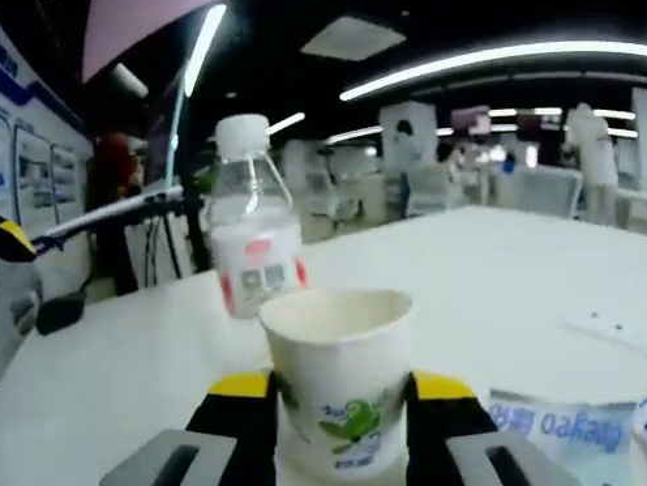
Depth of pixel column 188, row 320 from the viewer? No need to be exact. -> 281 mm
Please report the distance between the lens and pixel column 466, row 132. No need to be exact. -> 2855 mm
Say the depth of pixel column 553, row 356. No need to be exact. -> 147 mm
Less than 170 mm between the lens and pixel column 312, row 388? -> yes
